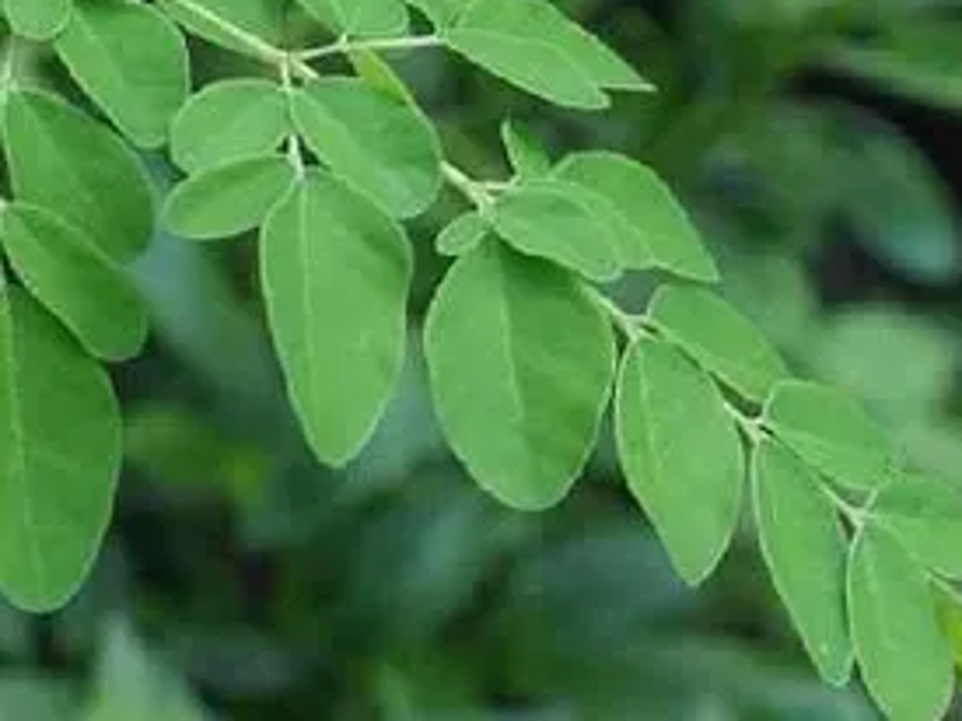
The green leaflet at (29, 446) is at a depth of 30 centimeters.
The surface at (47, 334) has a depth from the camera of 30 centimeters.
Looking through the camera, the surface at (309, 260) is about 30 centimeters away.
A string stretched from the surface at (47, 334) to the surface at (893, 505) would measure 6 centimeters.
